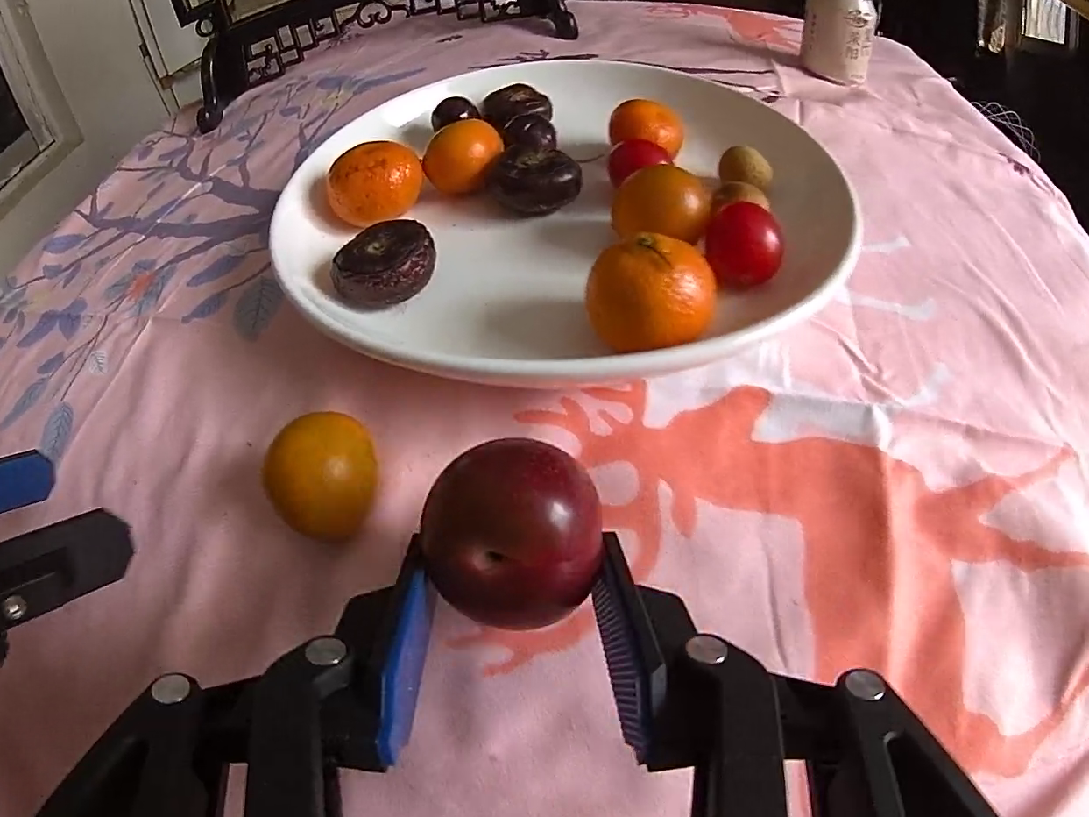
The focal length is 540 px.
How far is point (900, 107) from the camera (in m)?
0.30
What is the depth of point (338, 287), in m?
0.19
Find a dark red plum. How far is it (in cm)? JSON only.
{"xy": [512, 534], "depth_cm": 9.7}
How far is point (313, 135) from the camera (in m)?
0.34
